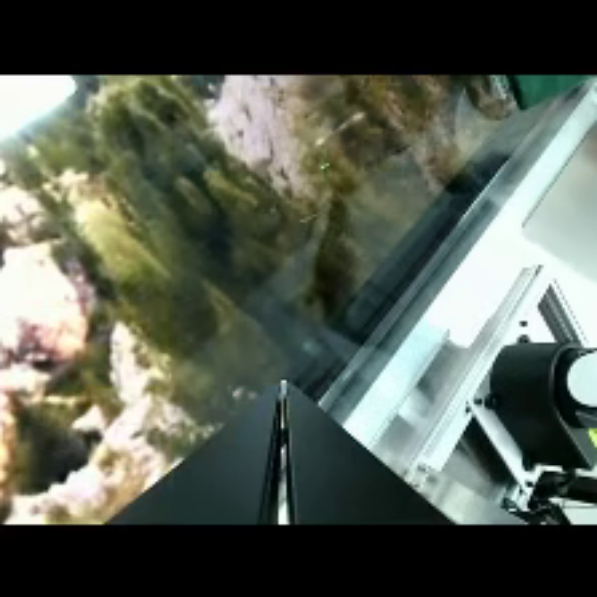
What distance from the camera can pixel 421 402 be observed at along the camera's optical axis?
0.675 metres

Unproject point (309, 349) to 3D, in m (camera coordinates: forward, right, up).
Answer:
(0.594, 0.010, -0.047)

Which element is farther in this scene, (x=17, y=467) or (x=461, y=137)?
(x=461, y=137)

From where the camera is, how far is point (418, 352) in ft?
2.215

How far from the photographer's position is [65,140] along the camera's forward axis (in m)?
0.459

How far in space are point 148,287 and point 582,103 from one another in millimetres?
748

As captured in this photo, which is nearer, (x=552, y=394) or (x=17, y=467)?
(x=17, y=467)

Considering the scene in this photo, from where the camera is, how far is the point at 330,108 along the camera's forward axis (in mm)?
628

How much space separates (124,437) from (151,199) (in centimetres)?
18.3

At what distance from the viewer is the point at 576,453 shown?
0.674 meters

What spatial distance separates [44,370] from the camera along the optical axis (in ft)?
1.428

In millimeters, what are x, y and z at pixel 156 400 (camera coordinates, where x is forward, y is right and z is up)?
(487, -108, -78)

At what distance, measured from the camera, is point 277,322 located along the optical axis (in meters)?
0.569

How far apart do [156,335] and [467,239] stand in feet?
1.365

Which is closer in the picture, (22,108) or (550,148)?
(22,108)

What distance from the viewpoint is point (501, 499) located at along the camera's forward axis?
0.723 metres

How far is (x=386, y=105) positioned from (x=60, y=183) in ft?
1.199

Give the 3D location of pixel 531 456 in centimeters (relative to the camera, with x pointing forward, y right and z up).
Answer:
(72.7, 26.2, -17.8)

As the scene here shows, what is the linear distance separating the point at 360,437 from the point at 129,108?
356mm

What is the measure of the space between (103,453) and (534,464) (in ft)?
1.640

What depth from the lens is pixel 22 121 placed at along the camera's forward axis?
44.1 centimetres
